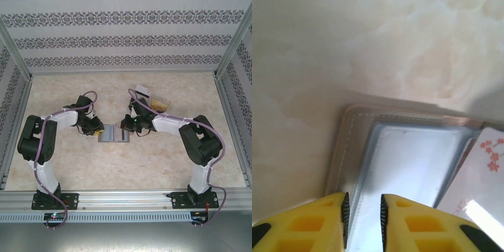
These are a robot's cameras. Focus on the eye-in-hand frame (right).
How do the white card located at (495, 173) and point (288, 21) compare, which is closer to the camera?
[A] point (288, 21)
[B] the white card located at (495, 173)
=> A
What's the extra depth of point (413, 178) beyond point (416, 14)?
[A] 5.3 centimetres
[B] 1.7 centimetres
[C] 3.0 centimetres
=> C
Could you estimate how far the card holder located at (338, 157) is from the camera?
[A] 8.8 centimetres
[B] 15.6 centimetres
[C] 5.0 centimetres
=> A
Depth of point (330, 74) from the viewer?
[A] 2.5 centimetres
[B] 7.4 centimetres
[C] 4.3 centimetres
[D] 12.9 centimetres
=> B
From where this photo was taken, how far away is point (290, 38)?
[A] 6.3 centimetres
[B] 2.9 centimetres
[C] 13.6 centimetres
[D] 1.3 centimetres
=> A
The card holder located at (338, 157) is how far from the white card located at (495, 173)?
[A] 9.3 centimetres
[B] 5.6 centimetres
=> A
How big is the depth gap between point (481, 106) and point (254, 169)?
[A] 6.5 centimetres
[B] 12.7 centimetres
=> A
